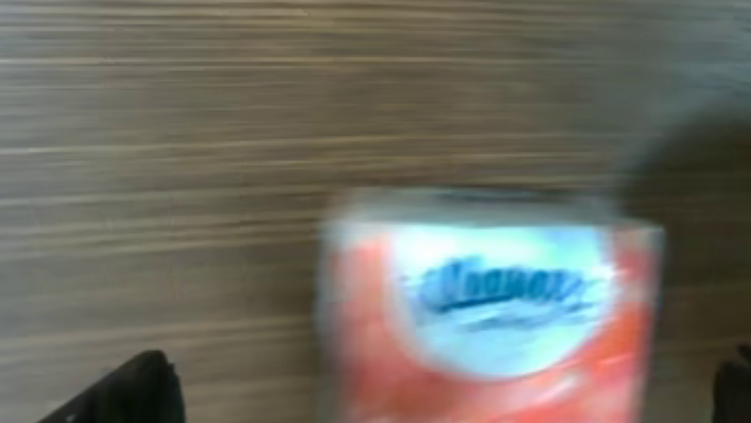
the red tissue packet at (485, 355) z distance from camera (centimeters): 11.2
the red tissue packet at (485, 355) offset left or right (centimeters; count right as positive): 0.6
